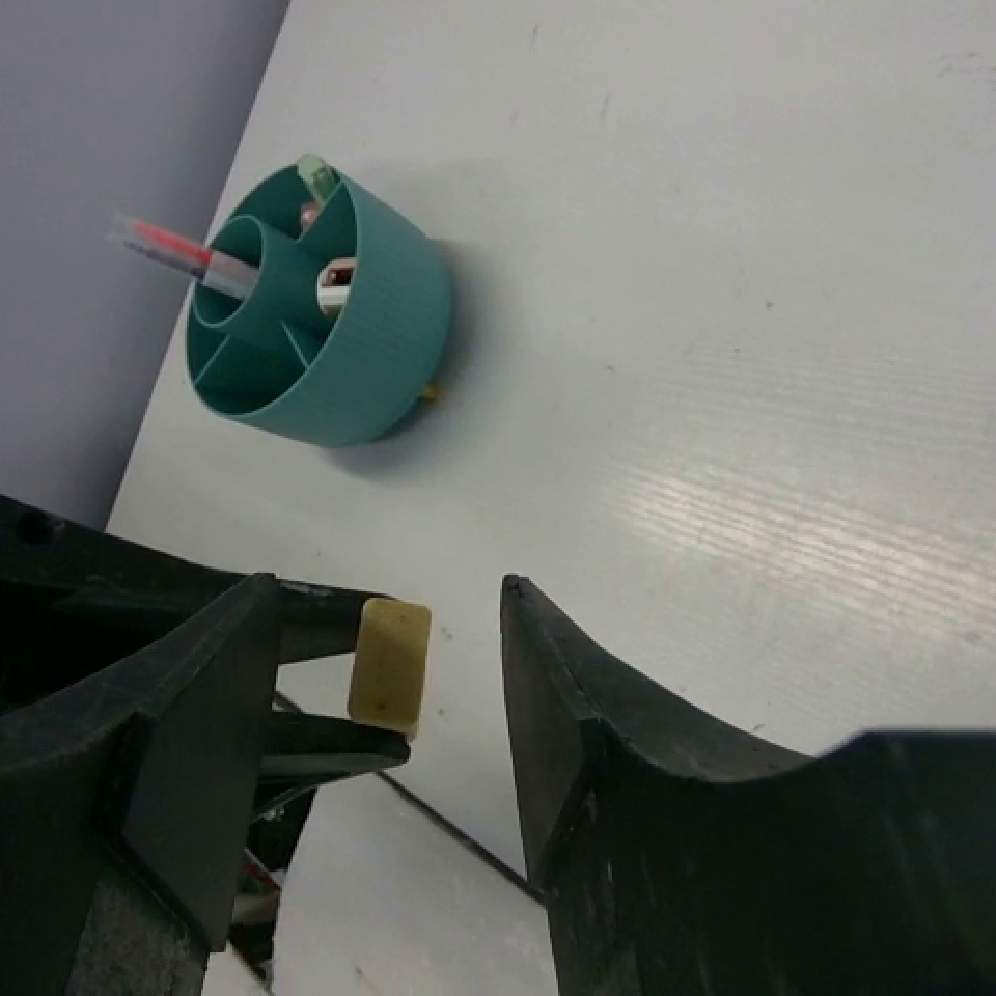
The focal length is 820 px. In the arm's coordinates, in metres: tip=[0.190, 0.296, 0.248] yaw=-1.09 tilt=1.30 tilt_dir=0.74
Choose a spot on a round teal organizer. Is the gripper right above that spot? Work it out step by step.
Round teal organizer: pixel (333, 357)
Going straight down, the gripper lands at: (816, 685)
Offset right in the image ≈ -0.176 m
Offset up in the image ≈ 0.163 m
Image right, in the arm's axes = (cos(yaw), sin(yaw)) = (cos(-1.09), sin(-1.09)) = (0.462, -0.887)
Image up, in the arm's axes = (-sin(yaw), cos(yaw)) = (0.887, 0.462)
Move = offset right · image right + offset up · image up = -0.176 · (0.462, -0.887) + 0.163 · (0.887, 0.462) = (0.063, 0.231) m
Target = tip + move = (0.190, 0.296) + (0.063, 0.231) = (0.253, 0.527) m
Distance to move = √(0.063² + 0.231²) = 0.239 m
Lined up (within 0.02 m)? 0.239 ≥ 0.02, so no
